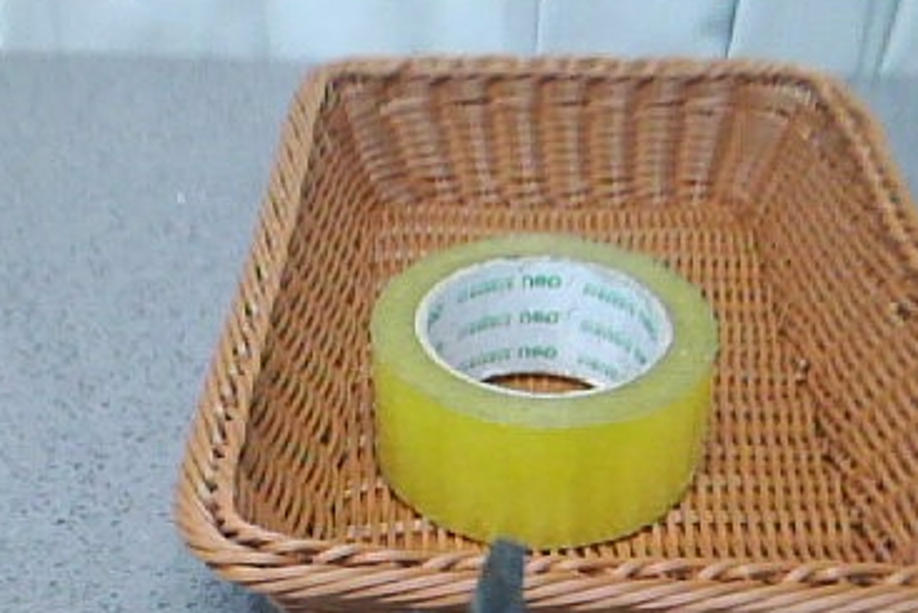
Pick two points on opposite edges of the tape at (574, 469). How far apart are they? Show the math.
Actual size: about 10.2 cm
Edge pixels: (376, 391), (709, 391)
Size in the image = 709 - 376 = 333 px
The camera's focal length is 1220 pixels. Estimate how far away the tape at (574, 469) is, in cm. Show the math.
Distance = focal length * actual size / size in the image = 1220 * 10.2 / 333 = 37.4 cm
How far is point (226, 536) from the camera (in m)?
0.304
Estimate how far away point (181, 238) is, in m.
0.562
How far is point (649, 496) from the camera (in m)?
0.381
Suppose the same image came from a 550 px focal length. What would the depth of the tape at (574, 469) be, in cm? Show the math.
Distance = focal length * actual size / size in the image = 550 * 10.2 / 333 = 16.8 cm
